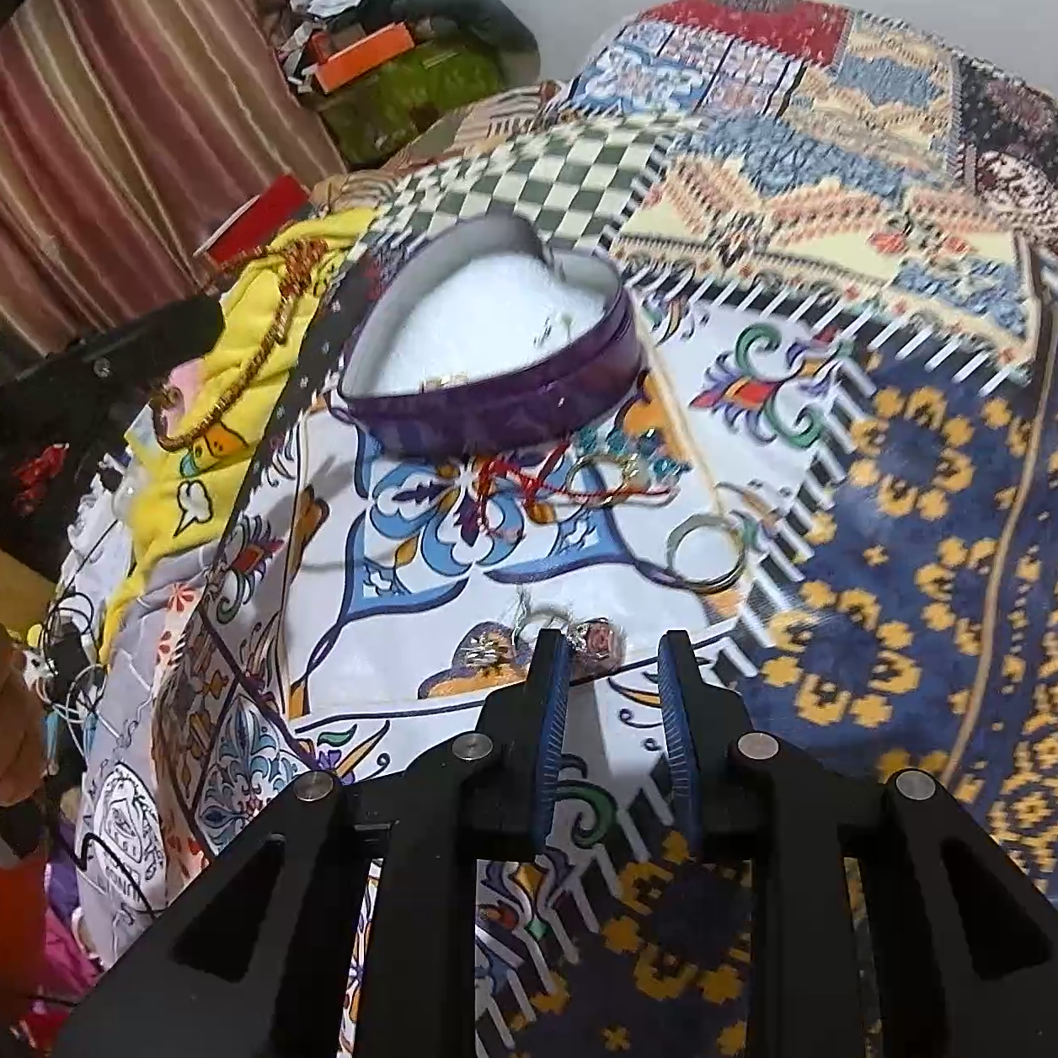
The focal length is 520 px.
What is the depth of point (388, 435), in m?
0.162
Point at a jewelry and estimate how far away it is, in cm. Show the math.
Position in the image: (694, 523)
Edges: (666, 553), (746, 553)
Size in the image = 746 - 666 = 80 px
Physical size: about 2.2 cm
Distance = focal length * physical size / size in the image = 520 * 2.2 / 80 = 14.3 cm
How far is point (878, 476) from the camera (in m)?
0.142
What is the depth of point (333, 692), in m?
0.129
